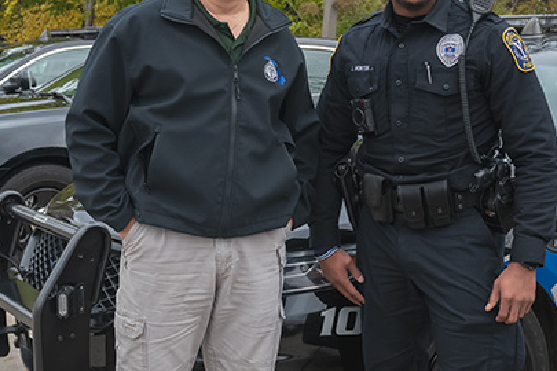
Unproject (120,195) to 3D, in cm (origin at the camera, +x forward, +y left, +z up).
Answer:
(252, 42, -3)

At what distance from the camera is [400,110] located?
2.74m

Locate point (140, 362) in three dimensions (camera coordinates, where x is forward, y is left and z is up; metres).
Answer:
(2.58, 0.37, -0.47)

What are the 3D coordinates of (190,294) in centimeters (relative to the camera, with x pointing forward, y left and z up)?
(256, 23, -29)

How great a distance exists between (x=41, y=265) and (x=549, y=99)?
6.51 ft

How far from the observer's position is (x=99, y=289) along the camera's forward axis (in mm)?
2910

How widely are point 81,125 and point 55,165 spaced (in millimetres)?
3908

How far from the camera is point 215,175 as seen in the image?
8.23 ft

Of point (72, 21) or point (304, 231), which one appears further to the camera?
point (72, 21)

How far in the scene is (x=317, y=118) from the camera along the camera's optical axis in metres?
2.79

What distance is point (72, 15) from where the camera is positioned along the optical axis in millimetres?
24338

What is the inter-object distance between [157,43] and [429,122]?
81 cm

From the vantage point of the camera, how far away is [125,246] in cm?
262

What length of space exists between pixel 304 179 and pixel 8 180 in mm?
3839

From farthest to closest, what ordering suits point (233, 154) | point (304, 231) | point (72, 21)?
point (72, 21)
point (304, 231)
point (233, 154)

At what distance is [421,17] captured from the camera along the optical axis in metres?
2.77

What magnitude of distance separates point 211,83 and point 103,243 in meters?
0.67

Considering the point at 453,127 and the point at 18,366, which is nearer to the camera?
the point at 453,127

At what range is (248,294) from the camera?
263cm

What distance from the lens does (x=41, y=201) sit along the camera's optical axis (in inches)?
249

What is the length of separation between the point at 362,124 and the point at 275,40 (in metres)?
0.37

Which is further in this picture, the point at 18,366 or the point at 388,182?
the point at 18,366

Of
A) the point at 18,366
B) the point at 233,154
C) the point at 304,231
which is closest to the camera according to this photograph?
the point at 233,154
